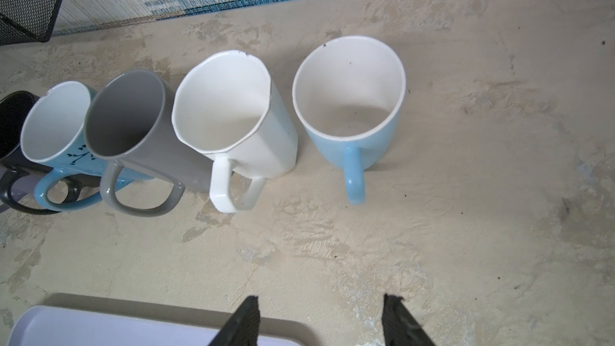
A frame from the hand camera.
Relative to the gripper in the camera image, which side does the handle at (224, 165) leave unoccupied, left or right?
right
Would the light-blue mug at (52, 143) have to shift right in the image to move horizontally toward the handle at (224, 165)?
yes
If the left and right halves of the photo were swapped, would the light-blue mug at (52, 143) end up in the left half?
no
